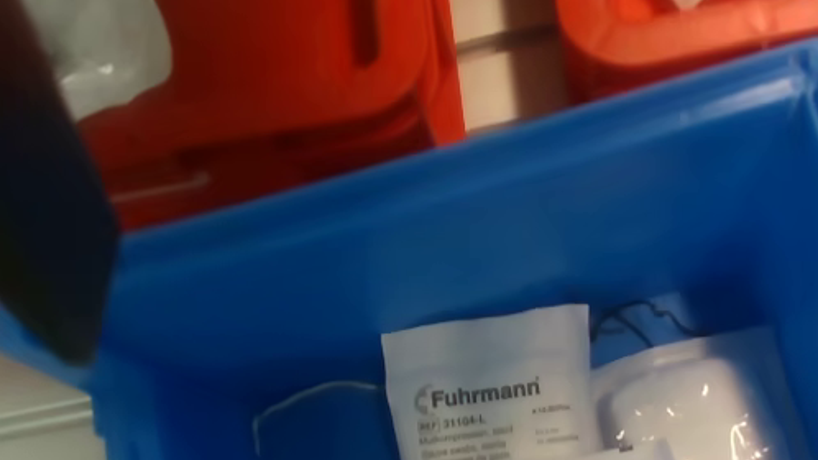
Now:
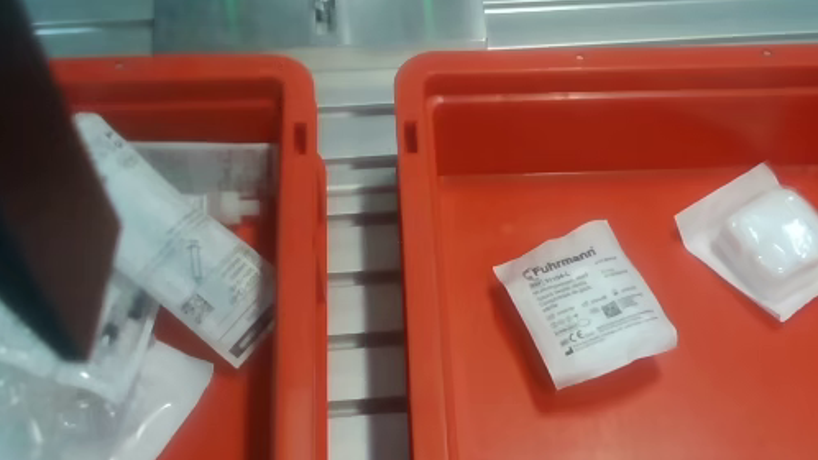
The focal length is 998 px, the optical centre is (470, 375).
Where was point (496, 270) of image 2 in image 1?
out of view
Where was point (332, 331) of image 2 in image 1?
out of view
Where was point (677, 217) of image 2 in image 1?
out of view
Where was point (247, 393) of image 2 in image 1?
out of view
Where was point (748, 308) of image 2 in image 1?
out of view
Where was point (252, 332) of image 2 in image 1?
out of view
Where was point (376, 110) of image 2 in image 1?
out of view
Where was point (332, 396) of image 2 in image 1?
out of view
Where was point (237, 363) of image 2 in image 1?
out of view
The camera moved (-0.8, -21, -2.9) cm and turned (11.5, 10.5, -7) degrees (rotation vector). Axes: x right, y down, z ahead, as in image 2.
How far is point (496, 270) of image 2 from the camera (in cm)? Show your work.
Same point in image 1: out of view, so can't triangulate
Depth by eye ≈ 53.8 cm
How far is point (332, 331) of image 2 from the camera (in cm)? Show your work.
Same point in image 1: out of view, so can't triangulate
Depth by eye ≈ 54.0 cm
